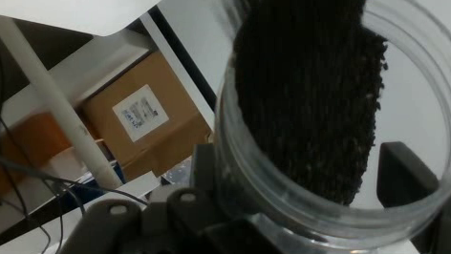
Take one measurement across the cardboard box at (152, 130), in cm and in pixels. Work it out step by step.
Physical span ~ 22.8 cm
Opposite edges: (119, 79), (175, 165)
Apparent span = sqrt((175 - 119)**2 + (165 - 79)**2) = 103 px
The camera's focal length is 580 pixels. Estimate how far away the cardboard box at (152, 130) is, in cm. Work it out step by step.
Depth = focal length * physical span / apparent span = 580 * 22.8 / 103 = 128.4 cm
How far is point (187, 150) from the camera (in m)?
1.27
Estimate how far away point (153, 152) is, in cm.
128.9
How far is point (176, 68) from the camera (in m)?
0.93
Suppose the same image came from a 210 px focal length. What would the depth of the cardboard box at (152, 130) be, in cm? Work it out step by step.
Depth = focal length * physical span / apparent span = 210 * 22.8 / 103 = 46.5 cm
